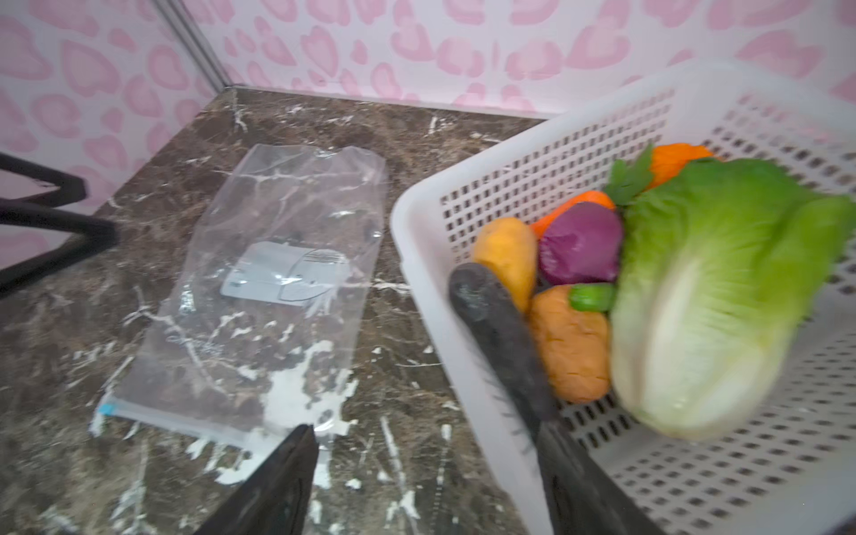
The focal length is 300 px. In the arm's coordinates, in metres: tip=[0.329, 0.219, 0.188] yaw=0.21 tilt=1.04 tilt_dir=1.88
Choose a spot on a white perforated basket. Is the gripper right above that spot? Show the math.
White perforated basket: pixel (771, 480)
Going straight down, the gripper lands at: (459, 457)
Offset right in the picture ≈ 0.160 m
Offset up in the picture ≈ -0.013 m
Picture right, in the arm's axes = (cos(yaw), sin(yaw)) = (cos(0.21), sin(0.21)) = (0.978, 0.208)
Picture up, in the arm's axes = (-sin(yaw), cos(yaw)) = (-0.208, 0.978)
Move = offset right * picture right + offset up * picture up = 0.160 * (0.978, 0.208) + (-0.013) * (-0.208, 0.978) = (0.159, 0.021) m
Goal = tip + move = (0.329, 0.219) + (0.159, 0.021) = (0.488, 0.240) m
Distance to move = sqrt(0.159^2 + 0.021^2) = 0.160 m
Lined up (within 0.02 m)? 0.160 >= 0.02, so no
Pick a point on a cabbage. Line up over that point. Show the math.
Cabbage: pixel (735, 240)
Going straight down, the gripper lands at: (459, 457)
Offset right in the picture ≈ 0.187 m
Offset up in the picture ≈ 0.105 m
Picture right, in the arm's axes = (cos(yaw), sin(yaw)) = (cos(0.21), sin(0.21)) = (0.978, 0.208)
Picture up, in the arm's axes = (-sin(yaw), cos(yaw)) = (-0.208, 0.978)
Move = offset right * picture right + offset up * picture up = 0.187 * (0.978, 0.208) + 0.105 * (-0.208, 0.978) = (0.161, 0.142) m
Goal = tip + move = (0.329, 0.219) + (0.161, 0.142) = (0.490, 0.361) m
Distance to move = sqrt(0.161^2 + 0.142^2) = 0.215 m
Lined up before moving (within 0.02 m)? 0.215 >= 0.02, so no
